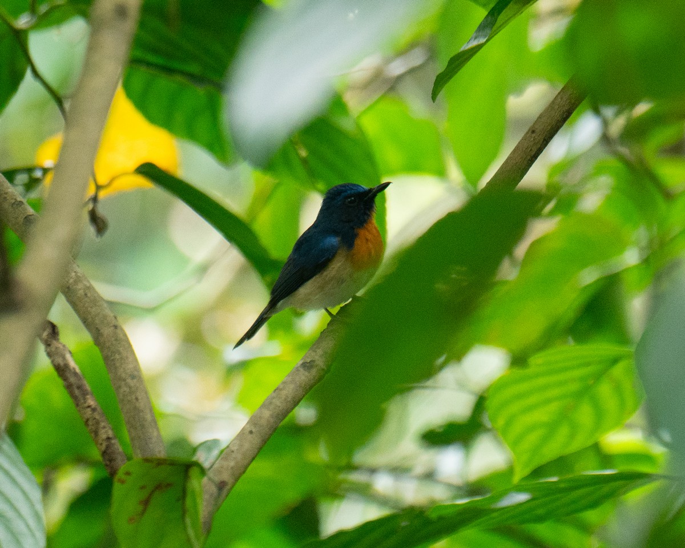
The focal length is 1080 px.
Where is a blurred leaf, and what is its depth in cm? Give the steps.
Pixel: (416, 313)
Edge pixels: (324, 434), (517, 192)
Size in the image = sqrt((517 - 324)**2 + (434 - 192)**2) = 310 px
Physical size ~ 15.2 cm
Distance = focal length * physical size / size in the image = 1080 * 15.2 / 310 = 53.0 cm
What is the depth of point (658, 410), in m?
0.535
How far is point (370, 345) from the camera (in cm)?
52.7
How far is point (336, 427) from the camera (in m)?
0.520
